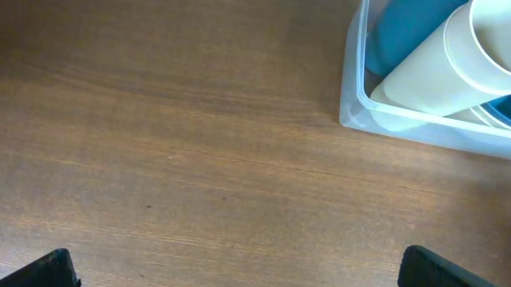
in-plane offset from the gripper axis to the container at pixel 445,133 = right by 9 in, then down by 3 in
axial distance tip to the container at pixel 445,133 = 11 in
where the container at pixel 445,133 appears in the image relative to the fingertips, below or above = above
